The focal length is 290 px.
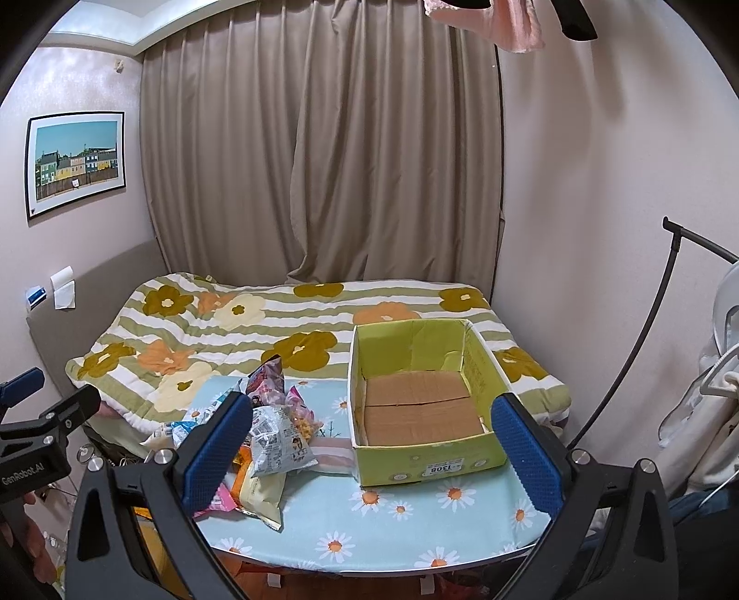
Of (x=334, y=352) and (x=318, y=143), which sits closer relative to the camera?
(x=334, y=352)

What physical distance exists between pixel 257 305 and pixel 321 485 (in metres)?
1.115

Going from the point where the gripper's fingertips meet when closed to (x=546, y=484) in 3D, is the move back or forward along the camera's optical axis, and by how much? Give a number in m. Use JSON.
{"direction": "back", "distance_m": 0.064}

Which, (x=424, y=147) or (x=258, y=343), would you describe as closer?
(x=258, y=343)

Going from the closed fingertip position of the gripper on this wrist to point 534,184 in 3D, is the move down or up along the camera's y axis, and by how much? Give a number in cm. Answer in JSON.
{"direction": "up", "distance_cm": 62.0}

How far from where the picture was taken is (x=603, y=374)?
0.655 m

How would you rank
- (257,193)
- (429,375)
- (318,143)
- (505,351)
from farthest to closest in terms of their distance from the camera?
(257,193) → (318,143) → (505,351) → (429,375)

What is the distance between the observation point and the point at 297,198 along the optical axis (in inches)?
52.99

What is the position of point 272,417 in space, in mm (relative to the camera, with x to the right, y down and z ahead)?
(-139, 149, 369)

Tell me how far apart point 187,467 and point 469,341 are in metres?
0.557

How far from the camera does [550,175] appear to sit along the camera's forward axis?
2.895 ft

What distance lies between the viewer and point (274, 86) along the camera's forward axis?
3.525ft

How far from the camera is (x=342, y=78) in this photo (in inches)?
40.54

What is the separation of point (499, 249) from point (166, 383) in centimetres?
176.4

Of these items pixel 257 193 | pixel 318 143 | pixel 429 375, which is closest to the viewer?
pixel 429 375

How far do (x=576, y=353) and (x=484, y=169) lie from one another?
1.050 meters

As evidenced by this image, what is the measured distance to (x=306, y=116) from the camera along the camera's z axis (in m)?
1.127

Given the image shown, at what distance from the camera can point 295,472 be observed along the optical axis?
401mm

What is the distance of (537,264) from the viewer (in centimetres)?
110.1

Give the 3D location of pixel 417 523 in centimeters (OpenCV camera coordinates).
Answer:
(6.9, 30.2, 31.9)

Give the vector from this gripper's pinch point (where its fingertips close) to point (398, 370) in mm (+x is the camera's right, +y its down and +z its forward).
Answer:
(63, 92, 494)

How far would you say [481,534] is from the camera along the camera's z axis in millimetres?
286

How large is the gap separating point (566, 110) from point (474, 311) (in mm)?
984

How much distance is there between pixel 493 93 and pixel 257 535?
1.862m

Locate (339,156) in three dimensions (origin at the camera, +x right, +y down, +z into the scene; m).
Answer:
(-0.162, -0.833, 1.323)

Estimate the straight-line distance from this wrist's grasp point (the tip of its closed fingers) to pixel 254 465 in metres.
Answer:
0.308
